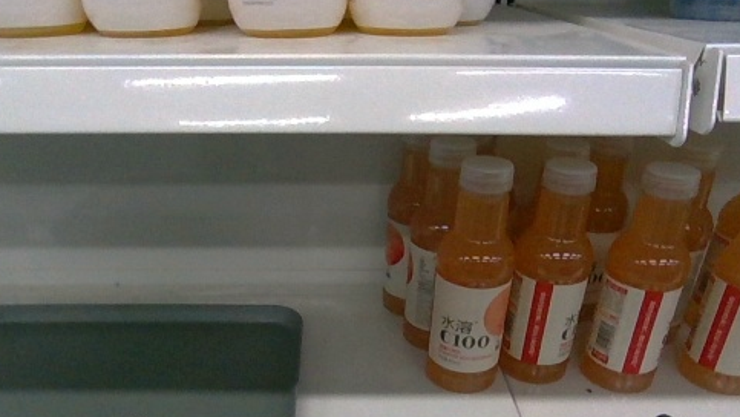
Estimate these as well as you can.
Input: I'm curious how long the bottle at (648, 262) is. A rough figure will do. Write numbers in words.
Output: Twenty centimetres.
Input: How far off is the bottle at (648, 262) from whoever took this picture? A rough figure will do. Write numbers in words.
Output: Forty-eight centimetres.
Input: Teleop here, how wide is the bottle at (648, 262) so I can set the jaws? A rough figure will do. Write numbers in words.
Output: Six centimetres.
